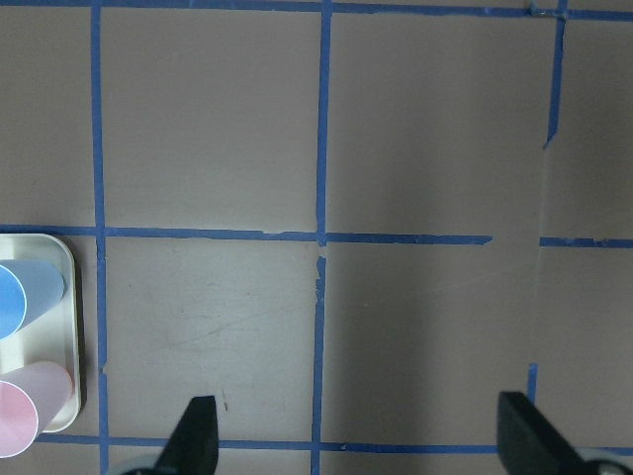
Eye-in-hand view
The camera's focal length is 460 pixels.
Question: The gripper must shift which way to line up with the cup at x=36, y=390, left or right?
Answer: left

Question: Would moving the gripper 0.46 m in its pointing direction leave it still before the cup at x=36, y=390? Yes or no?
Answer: no

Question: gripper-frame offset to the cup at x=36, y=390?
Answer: left 0.289 m, down 0.120 m and forward 0.268 m

